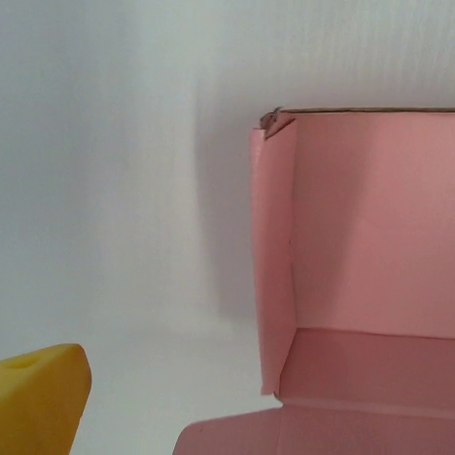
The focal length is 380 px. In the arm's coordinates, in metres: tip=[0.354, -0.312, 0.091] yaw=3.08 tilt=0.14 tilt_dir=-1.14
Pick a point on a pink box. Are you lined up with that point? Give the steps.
Pink box: at (420, 236)
Going straight down, the gripper lands at: (294, 247)
Offset right in the image ≈ 0.052 m
Offset up in the image ≈ 0.006 m
Image right, in the arm's axes = (cos(yaw), sin(yaw)) = (cos(3.08), sin(3.08)) = (-0.998, 0.062)
Image up, in the arm's axes = (-sin(yaw), cos(yaw)) = (-0.062, -0.998)
Move = offset right × image right + offset up × image up = 0.052 × (-0.998, 0.062) + 0.006 × (-0.062, -0.998) = (-0.052, -0.003) m
Target = tip + move = (0.354, -0.312) + (-0.052, -0.003) = (0.302, -0.315) m
Length of the move = √((-0.052)² + (-0.003)²) = 0.052 m
Lined up (within 0.02 m)? 0.052 ≥ 0.02, so no
